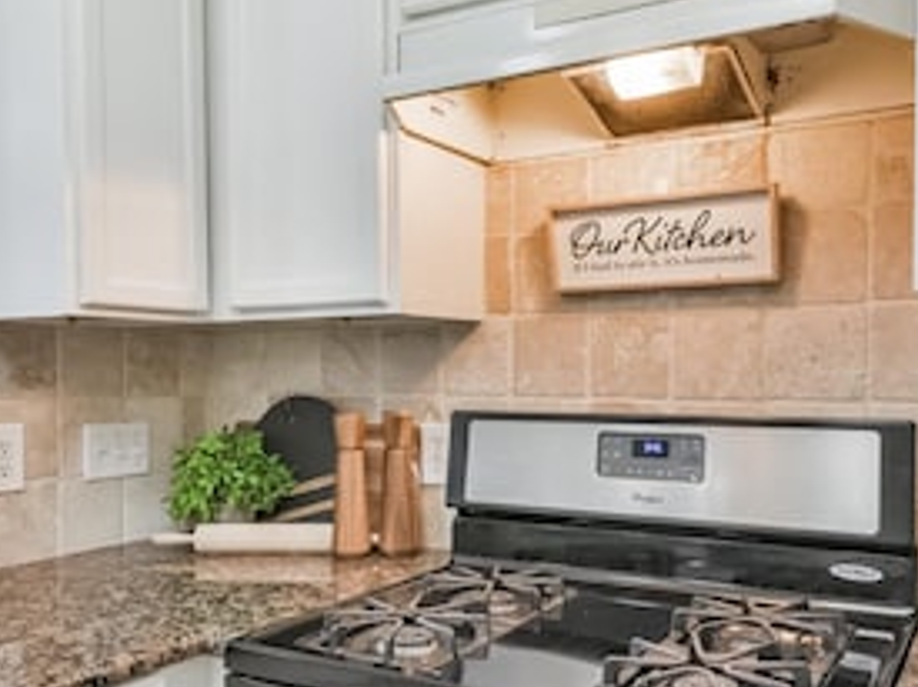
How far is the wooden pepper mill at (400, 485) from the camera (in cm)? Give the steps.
Opposite edges: (399, 412), (399, 557)
Physical size: about 28.2 cm
Size in pixels = 557 - 412 = 145 px
Focal length: about 930 px
Distance from the camera = focal length * physical size / size in pixels = 930 * 28.2 / 145 = 180.9 cm
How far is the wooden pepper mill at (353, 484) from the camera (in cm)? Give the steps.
Opposite edges: (353, 411), (352, 558)
Physical size: about 28.4 cm
Size in pixels = sqrt((353 - 352)^2 + (558 - 411)^2) = 147 px
Distance from the camera = focal length * physical size / size in pixels = 930 * 28.4 / 147 = 179.7 cm
